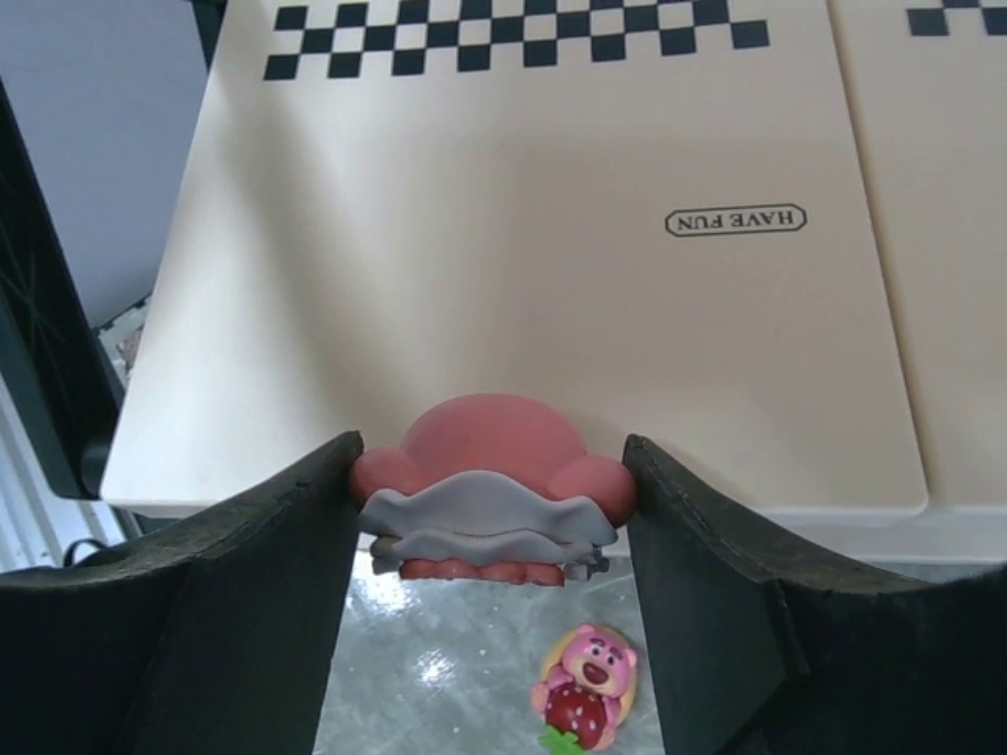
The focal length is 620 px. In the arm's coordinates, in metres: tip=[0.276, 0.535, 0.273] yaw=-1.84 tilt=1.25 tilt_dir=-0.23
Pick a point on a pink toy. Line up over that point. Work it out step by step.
Pink toy: at (491, 472)
Going straight down, the gripper lands at: (493, 450)
Error right in the image: about 0.004 m
Error up in the image: about -0.012 m
Image right, in the arm's axes = (cos(yaw), sin(yaw)) = (cos(-1.84), sin(-1.84)) = (-0.266, -0.964)
Image up, in the arm's axes = (-sin(yaw), cos(yaw)) = (0.964, -0.266)
Move = error right * image right + error up * image up = 0.004 * (-0.266, -0.964) + (-0.012) * (0.964, -0.266) = (-0.013, -0.001) m
New position = tip + move = (0.276, 0.535) + (-0.013, -0.001) = (0.263, 0.534) m
Length of the move = sqrt((-0.013)^2 + (-0.001)^2) = 0.013 m
Lined up before the move (within 0.02 m)? 0.013 < 0.02, so yes
